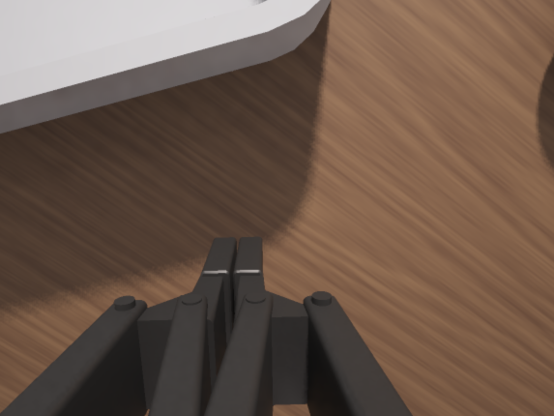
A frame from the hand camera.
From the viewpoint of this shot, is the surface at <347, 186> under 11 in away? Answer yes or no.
yes

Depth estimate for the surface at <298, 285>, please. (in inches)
About 7.8 in from the camera.

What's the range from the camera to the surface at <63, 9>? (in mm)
167 mm, roughly.

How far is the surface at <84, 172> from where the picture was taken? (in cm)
I'd say 18.5 cm.

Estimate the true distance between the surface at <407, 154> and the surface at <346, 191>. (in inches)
About 1.2 in, straight-line.

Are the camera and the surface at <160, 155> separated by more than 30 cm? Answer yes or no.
no

